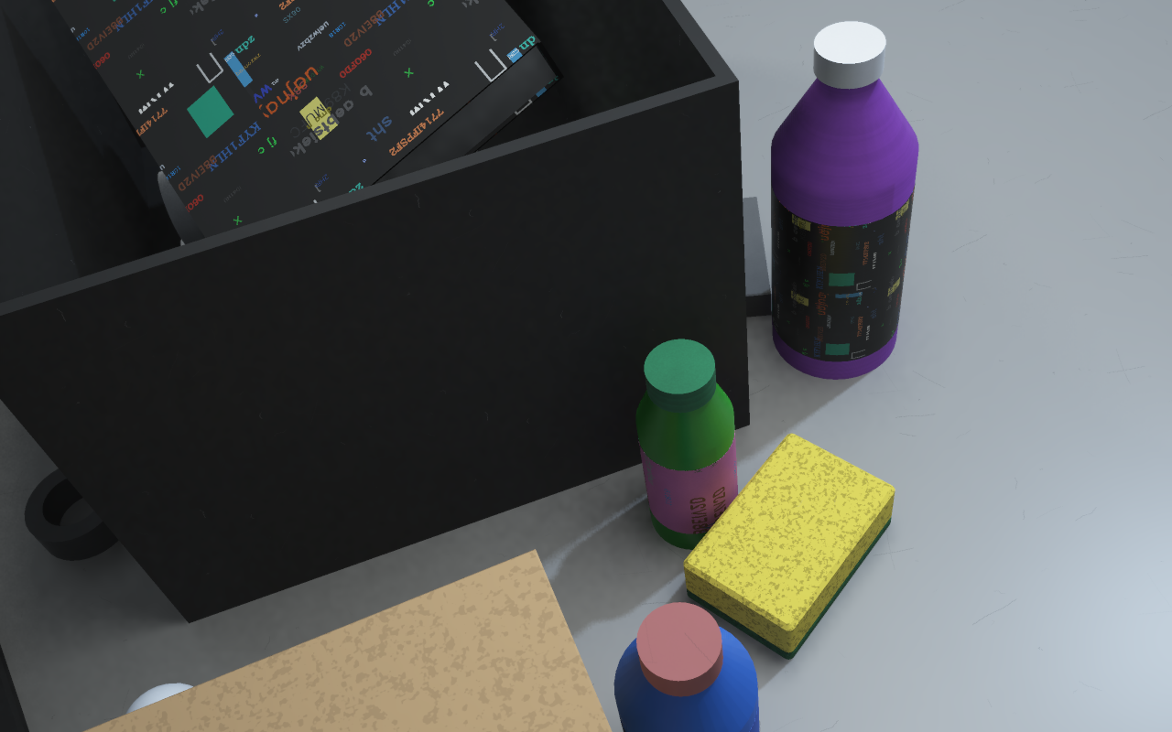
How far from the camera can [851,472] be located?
54.6 cm

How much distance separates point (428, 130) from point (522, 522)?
20.9cm

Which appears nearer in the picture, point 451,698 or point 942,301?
point 451,698

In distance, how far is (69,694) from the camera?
0.559 metres

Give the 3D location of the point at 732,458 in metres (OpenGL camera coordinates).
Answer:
(0.067, -0.042, -0.529)

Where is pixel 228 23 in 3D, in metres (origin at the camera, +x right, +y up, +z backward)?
(-0.162, 0.155, -0.527)

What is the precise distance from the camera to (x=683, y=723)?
0.415 meters

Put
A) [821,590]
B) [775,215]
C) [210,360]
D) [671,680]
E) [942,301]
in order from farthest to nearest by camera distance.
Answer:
1. [942,301]
2. [775,215]
3. [821,590]
4. [210,360]
5. [671,680]

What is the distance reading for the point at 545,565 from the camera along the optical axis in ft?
1.873

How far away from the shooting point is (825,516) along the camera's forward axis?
533 mm

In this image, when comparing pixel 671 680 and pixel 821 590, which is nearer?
pixel 671 680

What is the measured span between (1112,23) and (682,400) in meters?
0.493

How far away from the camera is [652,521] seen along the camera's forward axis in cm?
57.5

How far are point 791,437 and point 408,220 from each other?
226 millimetres

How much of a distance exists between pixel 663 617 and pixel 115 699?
295 mm

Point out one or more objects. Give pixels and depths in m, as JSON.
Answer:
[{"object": "bottle", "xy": [841, 211], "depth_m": 0.527}]

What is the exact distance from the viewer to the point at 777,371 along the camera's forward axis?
0.629m

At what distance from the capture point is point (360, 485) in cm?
54.2
